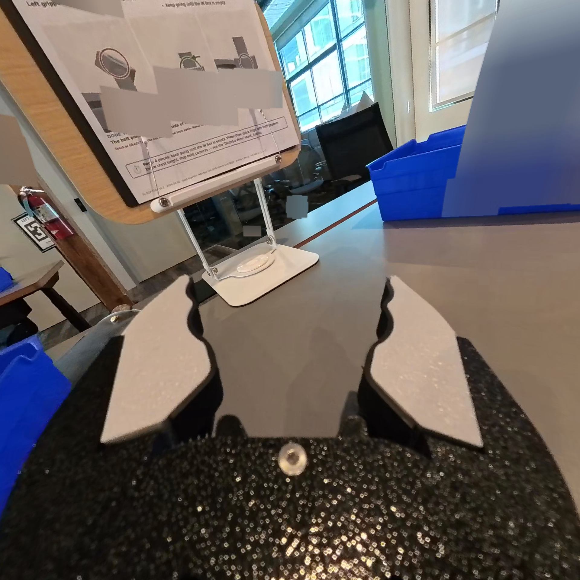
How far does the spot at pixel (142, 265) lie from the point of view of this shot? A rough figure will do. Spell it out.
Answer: three hundred thirty-eight centimetres
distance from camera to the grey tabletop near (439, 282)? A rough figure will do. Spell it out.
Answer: twenty-six centimetres
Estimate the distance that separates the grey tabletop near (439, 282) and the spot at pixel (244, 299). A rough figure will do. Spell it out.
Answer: twenty-five centimetres
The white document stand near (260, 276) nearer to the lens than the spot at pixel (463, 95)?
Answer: yes
